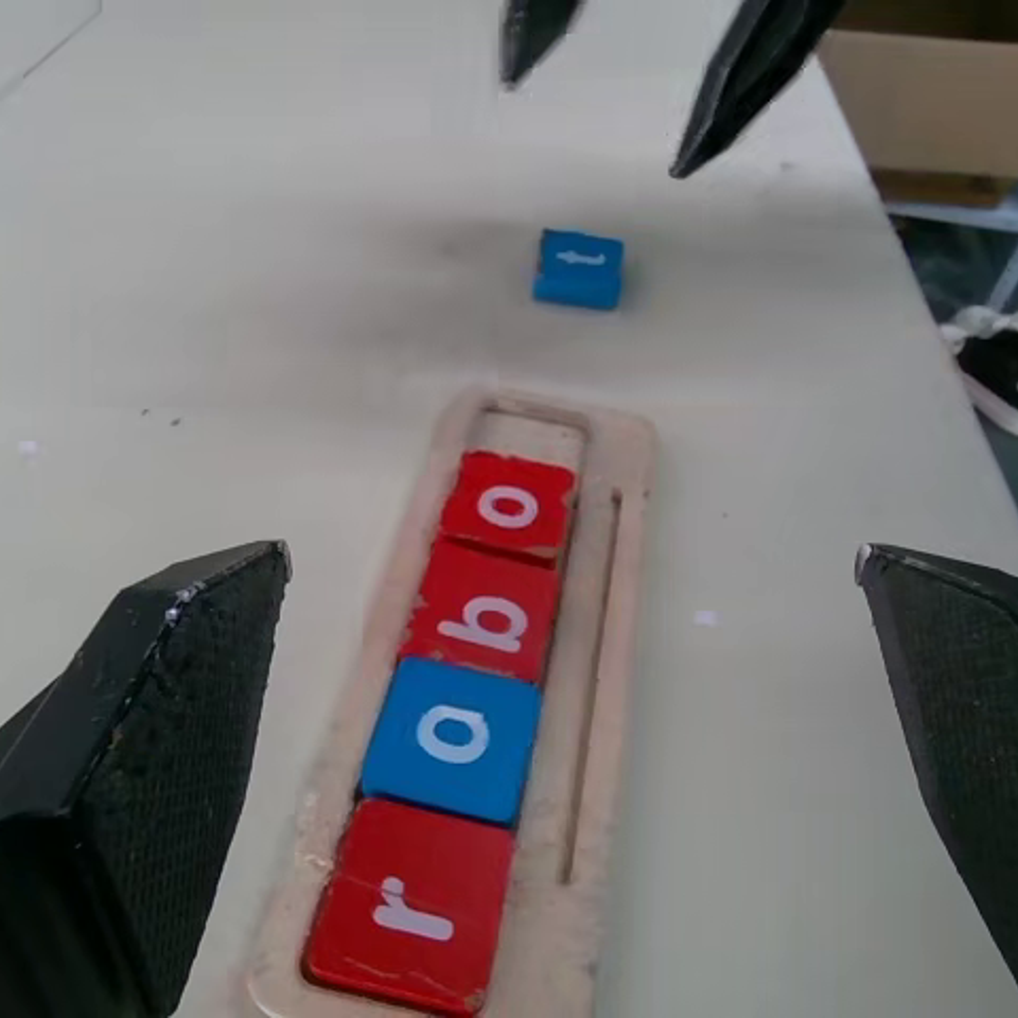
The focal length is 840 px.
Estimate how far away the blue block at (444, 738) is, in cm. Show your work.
True size ≈ 3.2 cm
Endpoints: (377, 723), (528, 757)
Apparent size = sqrt((528 - 377)^2 + (757 - 723)^2) = 155 px
Depth = focal length * true size / apparent size = 840 * 3.2 / 155 = 17.3 cm
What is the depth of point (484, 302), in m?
0.29
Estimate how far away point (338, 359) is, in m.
0.27
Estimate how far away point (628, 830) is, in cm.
17.0
